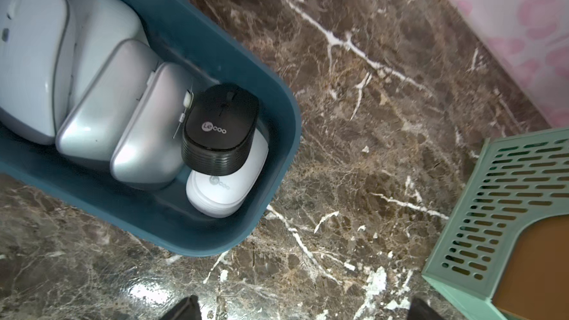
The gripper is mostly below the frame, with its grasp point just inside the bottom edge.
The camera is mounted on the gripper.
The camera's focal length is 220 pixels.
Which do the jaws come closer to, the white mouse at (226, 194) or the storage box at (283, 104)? the white mouse
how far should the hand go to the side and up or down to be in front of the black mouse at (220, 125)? left: 73 millimeters / up: 46 millimeters
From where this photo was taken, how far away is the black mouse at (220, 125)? about 194 millimeters
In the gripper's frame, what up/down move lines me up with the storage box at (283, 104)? up: 59 millimeters
